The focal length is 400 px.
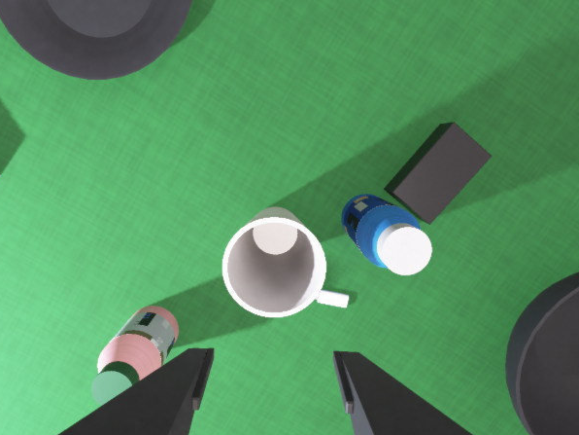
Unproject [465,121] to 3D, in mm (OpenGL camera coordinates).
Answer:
(151, 83, -345)

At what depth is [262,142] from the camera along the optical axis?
1.126ft

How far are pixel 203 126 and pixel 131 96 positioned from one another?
0.066m

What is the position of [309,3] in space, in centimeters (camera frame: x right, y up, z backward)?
(1.6, 17.5, -32.5)

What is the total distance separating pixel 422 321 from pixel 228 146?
24.1cm

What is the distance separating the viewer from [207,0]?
32.2 centimetres

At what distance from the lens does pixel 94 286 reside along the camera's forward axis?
0.362 meters

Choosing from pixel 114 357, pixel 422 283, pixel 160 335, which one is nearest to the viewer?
pixel 114 357

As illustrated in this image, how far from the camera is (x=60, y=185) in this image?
1.130 feet

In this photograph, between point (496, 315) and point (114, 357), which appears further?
point (496, 315)

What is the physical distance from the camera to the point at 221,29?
326 mm

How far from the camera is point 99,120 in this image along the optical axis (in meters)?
0.336

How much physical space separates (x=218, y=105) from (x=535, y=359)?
1.228 feet

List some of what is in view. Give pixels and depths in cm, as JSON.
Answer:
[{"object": "cup", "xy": [274, 265], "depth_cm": 33.2}, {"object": "bottle", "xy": [386, 234], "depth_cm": 24.7}, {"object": "plug", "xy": [332, 298], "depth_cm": 36.4}, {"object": "block", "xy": [437, 171], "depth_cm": 32.4}]

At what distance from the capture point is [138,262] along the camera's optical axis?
1.177ft

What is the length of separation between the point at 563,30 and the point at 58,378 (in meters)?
0.548

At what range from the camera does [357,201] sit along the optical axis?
0.329 meters
